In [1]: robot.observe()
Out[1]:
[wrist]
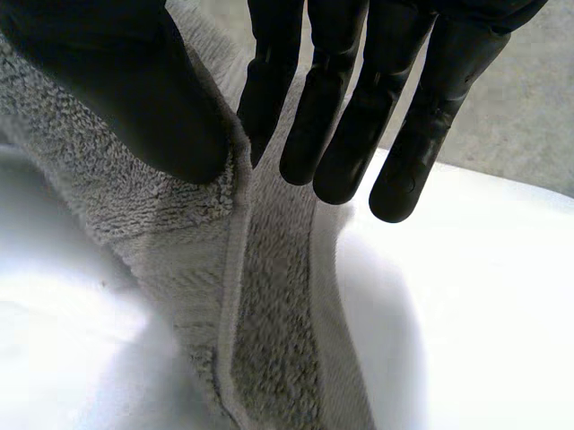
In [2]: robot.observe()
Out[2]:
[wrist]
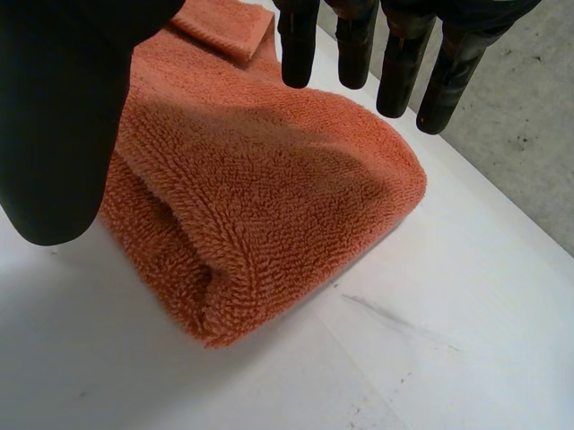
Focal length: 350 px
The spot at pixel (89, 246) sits 4.5 inches from the camera.
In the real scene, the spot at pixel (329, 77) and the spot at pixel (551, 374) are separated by 14.1 inches, point to point.
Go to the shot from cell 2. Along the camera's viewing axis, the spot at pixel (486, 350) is 8.0 inches out.
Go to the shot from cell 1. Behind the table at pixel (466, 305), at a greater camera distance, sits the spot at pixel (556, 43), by 12.5 inches.
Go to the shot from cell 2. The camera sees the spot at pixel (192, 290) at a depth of 4.1 inches.
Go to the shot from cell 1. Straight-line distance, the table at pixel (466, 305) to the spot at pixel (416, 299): 1.1 inches.
